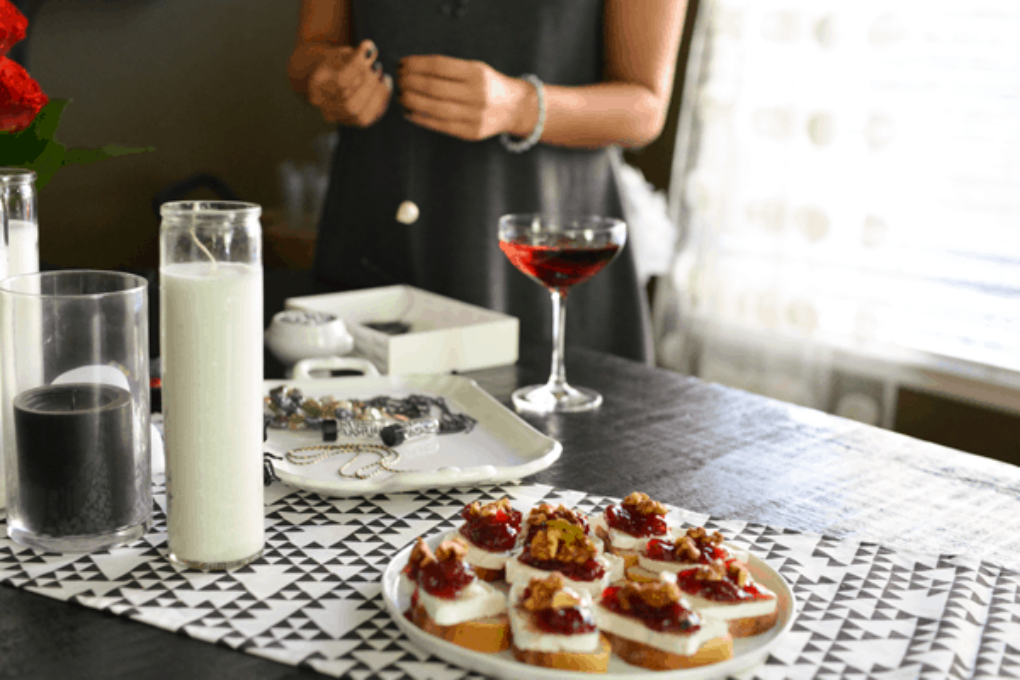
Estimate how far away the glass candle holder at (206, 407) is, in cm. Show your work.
Endpoints: (213, 201), (210, 568)
Real size ≈ 24.7 cm
Apparent size = √((213 − 210)² + (568 − 201)²) = 367 px
Focal length ≈ 970 px
Depth = focal length × real size ÷ apparent size = 970 × 24.7 ÷ 367 = 65.3 cm
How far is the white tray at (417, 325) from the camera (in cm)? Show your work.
Endpoints: (291, 309), (490, 310)
Real size ≈ 26.8 cm
Apparent size = √((490 − 291)² + (310 − 309)²) = 199 px
Depth = focal length × real size ÷ apparent size = 970 × 26.8 ÷ 199 = 130.6 cm
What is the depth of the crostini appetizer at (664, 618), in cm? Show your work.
Endpoints: (597, 623), (726, 624)
Real size ≈ 7.5 cm
Apparent size = √((726 − 597)² + (624 − 623)²) = 129 px
Depth = focal length × real size ÷ apparent size = 970 × 7.5 ÷ 129 = 56.4 cm
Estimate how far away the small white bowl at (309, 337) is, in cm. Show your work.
Endpoints: (265, 343), (346, 328)
Real size ≈ 10.6 cm
Apparent size = √((346 − 265)² + (343 − 328)²) = 82 px
Depth = focal length × real size ÷ apparent size = 970 × 10.6 ÷ 82 = 125.4 cm
